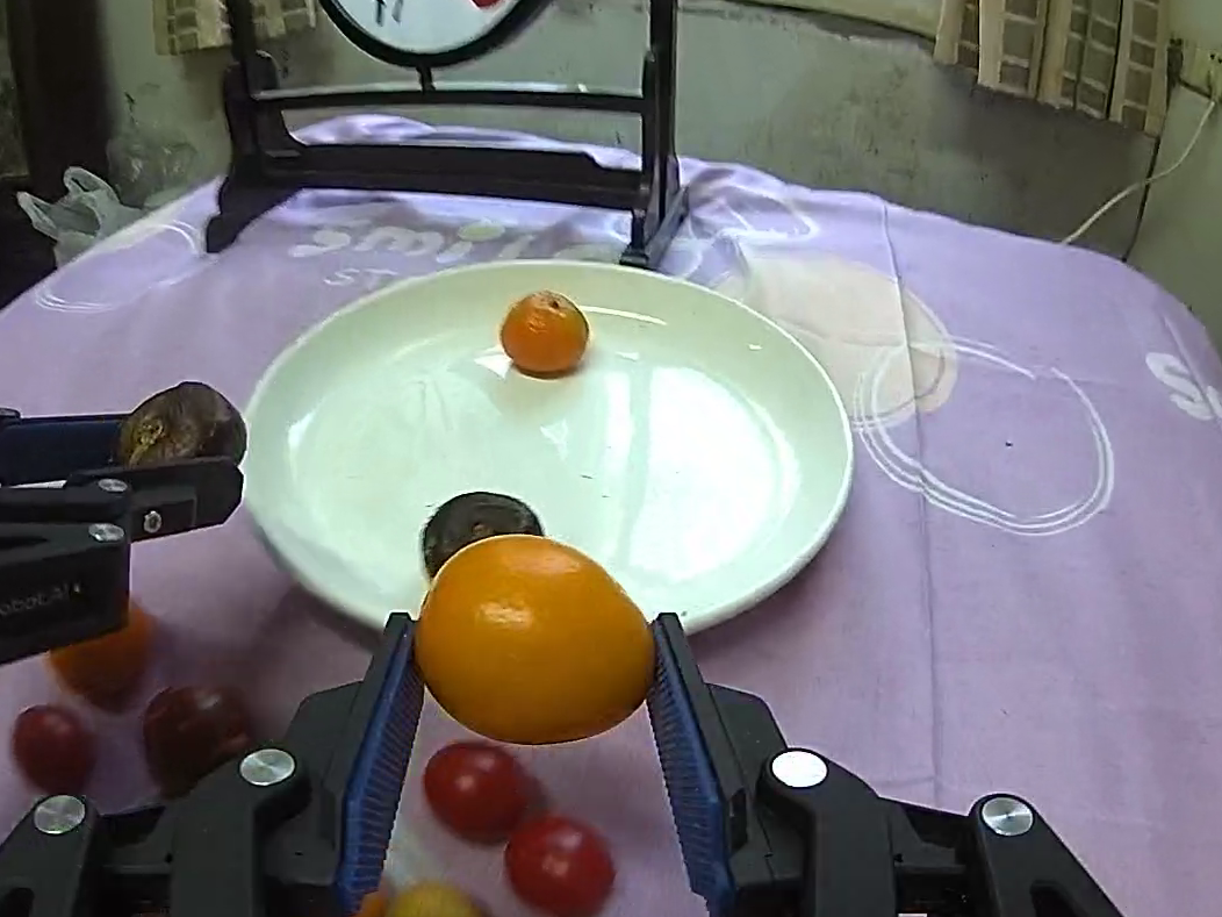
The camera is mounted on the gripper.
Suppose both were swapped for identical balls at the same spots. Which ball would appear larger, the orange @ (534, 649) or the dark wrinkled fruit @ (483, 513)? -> the orange
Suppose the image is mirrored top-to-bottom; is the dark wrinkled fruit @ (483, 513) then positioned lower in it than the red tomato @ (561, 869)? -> yes
